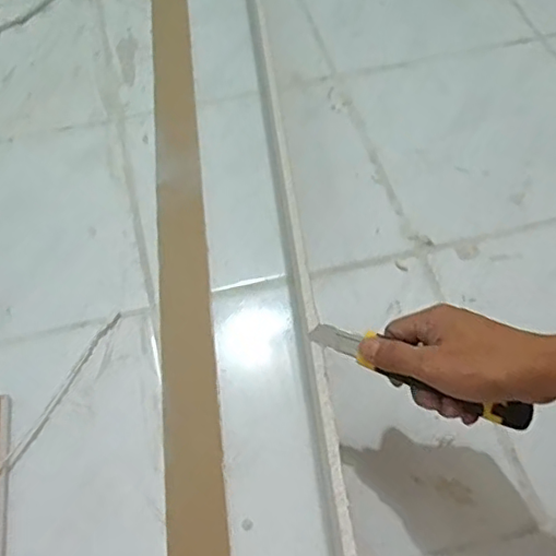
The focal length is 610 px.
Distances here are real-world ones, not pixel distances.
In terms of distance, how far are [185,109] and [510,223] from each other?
421mm

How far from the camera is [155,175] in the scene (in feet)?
2.454

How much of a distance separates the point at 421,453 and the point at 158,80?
1.918ft

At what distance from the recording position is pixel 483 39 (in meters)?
0.896

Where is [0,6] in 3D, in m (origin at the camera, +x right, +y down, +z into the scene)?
(-0.424, -0.415, 0.924)

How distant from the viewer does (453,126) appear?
80.3 centimetres

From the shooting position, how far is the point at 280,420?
23.32 inches

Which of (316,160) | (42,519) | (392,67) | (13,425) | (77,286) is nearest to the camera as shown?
(42,519)

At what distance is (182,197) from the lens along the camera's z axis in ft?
2.361

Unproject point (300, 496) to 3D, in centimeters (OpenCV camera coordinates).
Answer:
(2.1, 20.0, 55.8)

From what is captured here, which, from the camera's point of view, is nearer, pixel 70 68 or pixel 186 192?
pixel 186 192

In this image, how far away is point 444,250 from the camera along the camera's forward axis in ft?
2.279

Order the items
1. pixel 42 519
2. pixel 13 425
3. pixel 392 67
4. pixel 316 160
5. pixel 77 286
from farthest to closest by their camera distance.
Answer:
1. pixel 392 67
2. pixel 316 160
3. pixel 77 286
4. pixel 13 425
5. pixel 42 519

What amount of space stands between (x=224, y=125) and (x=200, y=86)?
7.3 centimetres

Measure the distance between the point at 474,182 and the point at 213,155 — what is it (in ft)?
1.045

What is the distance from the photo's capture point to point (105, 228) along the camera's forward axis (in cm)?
71.4

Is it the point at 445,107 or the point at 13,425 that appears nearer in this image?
the point at 13,425

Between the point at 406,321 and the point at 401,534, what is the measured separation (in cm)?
19.1

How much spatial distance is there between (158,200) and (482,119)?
42.8 centimetres

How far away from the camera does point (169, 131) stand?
0.768m

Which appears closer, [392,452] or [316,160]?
[392,452]

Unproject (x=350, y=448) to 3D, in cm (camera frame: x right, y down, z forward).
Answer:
(6.7, 15.9, 57.2)

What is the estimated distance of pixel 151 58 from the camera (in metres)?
0.867
